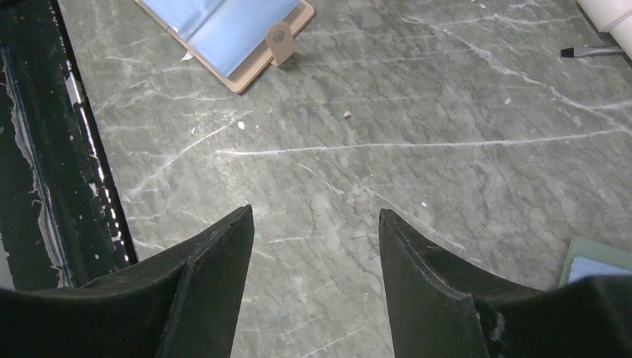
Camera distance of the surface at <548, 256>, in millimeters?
273 millimeters.
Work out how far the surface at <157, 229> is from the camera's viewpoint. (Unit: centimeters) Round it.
33 centimeters.
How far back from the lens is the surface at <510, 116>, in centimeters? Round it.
29 centimeters.
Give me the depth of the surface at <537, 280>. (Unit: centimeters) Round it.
27 centimeters.
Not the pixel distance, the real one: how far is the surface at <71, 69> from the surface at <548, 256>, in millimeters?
464 millimeters.
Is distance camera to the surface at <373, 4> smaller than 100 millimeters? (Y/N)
N.
